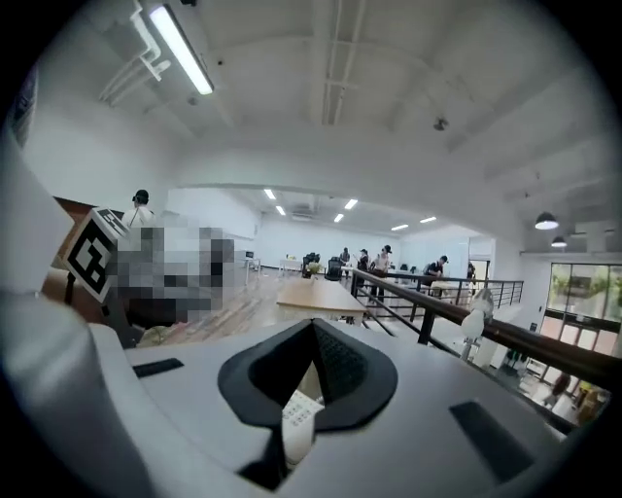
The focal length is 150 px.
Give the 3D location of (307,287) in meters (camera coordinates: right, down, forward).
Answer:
(-0.064, 0.526, 1.860)

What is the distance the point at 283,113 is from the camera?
1990 mm

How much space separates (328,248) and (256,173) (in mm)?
4602

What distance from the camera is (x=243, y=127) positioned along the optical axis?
212.0cm

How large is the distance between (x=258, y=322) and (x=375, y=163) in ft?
10.876

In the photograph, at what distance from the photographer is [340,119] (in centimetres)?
212.5

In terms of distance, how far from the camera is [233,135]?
83.79 inches

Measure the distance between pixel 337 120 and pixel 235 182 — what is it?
81.83 inches

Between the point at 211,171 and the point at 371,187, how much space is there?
2.843 meters

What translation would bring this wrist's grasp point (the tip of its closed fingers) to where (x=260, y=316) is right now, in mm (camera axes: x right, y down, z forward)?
(-901, 1174, 2249)

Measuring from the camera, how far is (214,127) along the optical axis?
2052mm

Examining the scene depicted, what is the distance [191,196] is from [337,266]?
4.982 m

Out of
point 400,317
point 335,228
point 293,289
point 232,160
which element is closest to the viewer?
point 400,317

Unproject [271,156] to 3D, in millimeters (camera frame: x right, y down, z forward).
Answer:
(-685, -1523, 2174)

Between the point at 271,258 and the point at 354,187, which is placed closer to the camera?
the point at 354,187

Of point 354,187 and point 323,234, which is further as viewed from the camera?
point 323,234

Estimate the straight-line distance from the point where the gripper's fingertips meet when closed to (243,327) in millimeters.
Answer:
2357

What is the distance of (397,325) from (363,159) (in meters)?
2.969

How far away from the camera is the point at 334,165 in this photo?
221.4 cm

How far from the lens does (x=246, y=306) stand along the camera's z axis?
2659mm

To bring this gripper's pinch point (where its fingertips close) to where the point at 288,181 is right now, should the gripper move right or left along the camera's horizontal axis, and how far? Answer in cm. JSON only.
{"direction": "left", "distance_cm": 38.3}

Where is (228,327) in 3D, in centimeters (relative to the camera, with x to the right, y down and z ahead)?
(-121.2, 116.5, 179.5)

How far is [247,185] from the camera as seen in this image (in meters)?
2.240

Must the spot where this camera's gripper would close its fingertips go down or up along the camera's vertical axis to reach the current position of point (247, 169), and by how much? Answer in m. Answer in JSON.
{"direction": "up", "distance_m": 1.354}

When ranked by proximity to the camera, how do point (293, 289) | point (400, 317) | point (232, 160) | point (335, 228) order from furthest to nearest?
1. point (335, 228)
2. point (232, 160)
3. point (293, 289)
4. point (400, 317)

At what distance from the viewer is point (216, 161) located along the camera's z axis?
2151 mm
